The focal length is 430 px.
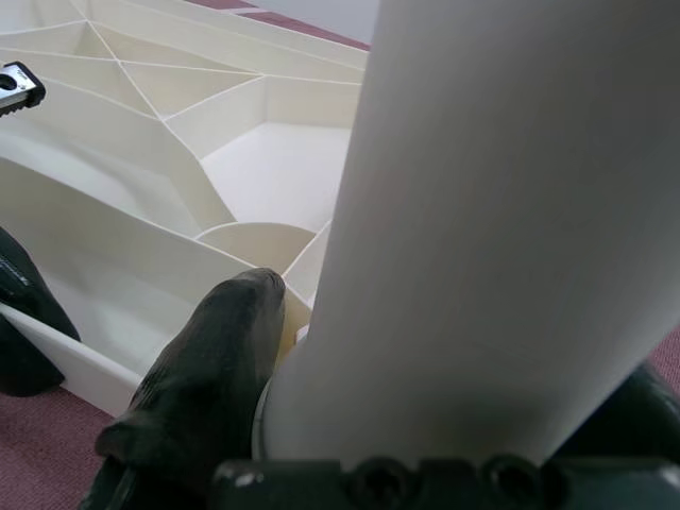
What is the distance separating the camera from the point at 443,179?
57 millimetres

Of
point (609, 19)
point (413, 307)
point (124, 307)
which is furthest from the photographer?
point (124, 307)

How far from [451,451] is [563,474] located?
0.02 m

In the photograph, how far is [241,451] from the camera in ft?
0.21

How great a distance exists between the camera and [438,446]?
75mm

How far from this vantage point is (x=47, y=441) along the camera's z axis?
11.3 centimetres

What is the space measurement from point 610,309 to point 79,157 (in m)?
0.20

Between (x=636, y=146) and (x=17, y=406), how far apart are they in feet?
0.50

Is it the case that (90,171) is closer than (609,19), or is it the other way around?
(609,19)

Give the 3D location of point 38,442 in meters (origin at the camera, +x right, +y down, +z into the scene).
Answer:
(-0.080, 0.051, 0.112)

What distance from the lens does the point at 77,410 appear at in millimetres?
119

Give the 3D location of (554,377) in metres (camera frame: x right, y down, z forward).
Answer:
(0.034, 0.021, 0.069)

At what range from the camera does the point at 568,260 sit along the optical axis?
0.191 feet

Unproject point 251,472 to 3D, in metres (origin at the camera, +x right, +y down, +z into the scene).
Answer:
(-0.011, 0.027, 0.052)

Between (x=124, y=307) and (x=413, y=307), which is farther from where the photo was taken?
(x=124, y=307)

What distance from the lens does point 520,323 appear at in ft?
0.21

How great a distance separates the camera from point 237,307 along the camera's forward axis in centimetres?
7.2

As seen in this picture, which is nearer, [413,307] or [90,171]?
[413,307]

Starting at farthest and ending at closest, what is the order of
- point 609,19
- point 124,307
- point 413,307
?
point 124,307 → point 413,307 → point 609,19

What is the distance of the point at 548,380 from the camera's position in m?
0.07

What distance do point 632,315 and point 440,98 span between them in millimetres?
43

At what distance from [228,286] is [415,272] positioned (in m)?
0.04

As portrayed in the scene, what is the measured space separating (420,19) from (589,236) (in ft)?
0.12
